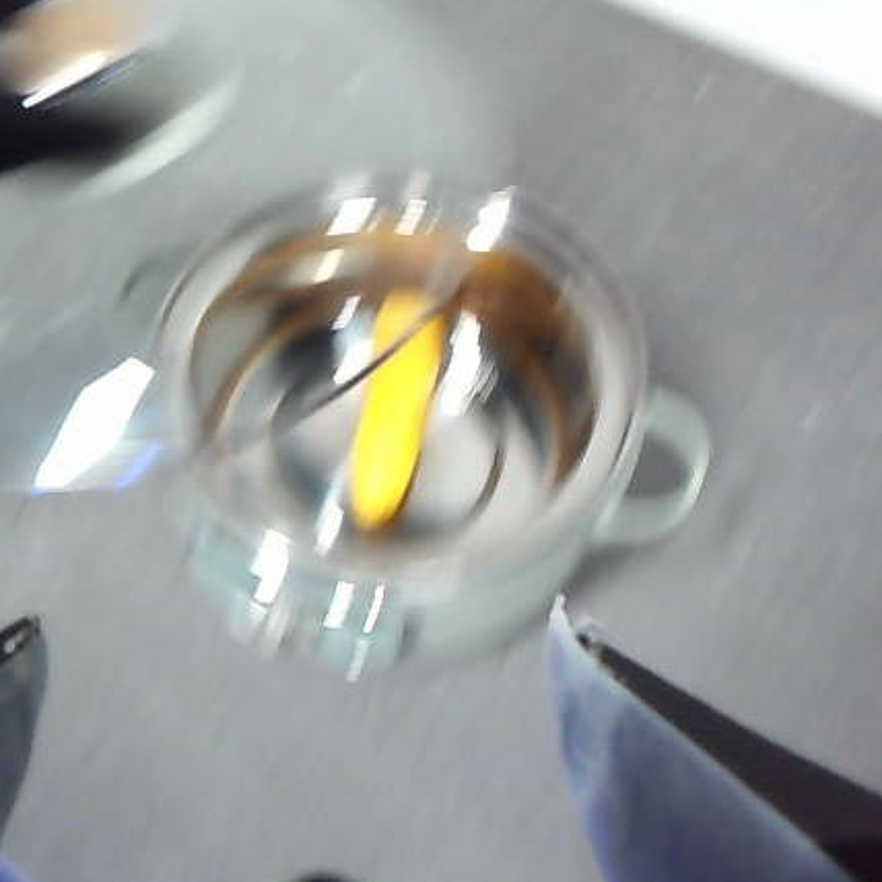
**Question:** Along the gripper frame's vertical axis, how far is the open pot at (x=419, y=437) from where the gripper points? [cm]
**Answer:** Down 9.6 cm.

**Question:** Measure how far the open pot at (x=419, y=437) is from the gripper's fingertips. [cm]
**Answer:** Roughly 37.1 cm.

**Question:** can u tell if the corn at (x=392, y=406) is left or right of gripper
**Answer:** Right.

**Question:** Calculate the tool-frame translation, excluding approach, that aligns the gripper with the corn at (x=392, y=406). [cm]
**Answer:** Right 4.4 cm and down 7.8 cm.

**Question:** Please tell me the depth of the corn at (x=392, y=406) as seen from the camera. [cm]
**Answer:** Roughly 49.1 cm.

